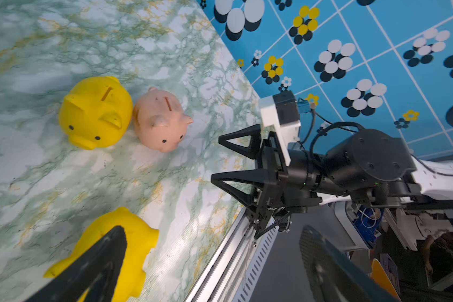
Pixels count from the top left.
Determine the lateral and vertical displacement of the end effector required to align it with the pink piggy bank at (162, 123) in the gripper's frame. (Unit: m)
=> The gripper should go 0.081 m to the left and 0.037 m down.
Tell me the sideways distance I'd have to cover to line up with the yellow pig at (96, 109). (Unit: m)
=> It comes to 0.169 m to the left.
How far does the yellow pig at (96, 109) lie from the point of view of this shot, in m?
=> It's about 0.269 m away.
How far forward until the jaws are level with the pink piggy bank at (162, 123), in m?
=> Close to 0.223 m.
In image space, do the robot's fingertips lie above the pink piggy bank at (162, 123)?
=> No.
